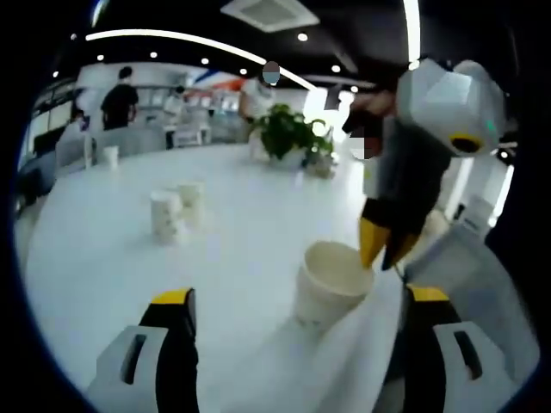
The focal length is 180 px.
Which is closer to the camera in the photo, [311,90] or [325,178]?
[325,178]

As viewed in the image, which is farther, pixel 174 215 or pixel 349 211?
pixel 349 211

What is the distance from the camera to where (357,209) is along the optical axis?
59.6 centimetres

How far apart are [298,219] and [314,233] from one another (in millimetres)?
61

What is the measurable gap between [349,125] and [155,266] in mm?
313

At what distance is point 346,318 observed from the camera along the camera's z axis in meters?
0.215

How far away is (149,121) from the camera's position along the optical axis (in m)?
2.868

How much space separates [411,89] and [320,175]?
775 mm

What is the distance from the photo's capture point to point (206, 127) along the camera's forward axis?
244.1 centimetres

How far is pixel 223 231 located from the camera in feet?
1.093

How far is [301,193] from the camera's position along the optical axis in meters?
0.608

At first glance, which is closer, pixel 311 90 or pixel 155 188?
pixel 155 188

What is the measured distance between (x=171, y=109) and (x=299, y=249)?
159.39 inches

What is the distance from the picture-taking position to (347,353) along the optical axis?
167mm

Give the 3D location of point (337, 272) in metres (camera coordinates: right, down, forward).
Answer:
(0.044, 0.062, 0.178)

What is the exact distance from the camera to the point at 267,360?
14.6 centimetres

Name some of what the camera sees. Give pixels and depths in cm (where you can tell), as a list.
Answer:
- paper cup (331, 283)
- potted plant (291, 132): 72.3 cm
- worktop (240, 224): 37.0 cm
- lone cup (110, 156)

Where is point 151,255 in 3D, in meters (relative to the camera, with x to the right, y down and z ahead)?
(-0.234, 0.070, 0.225)
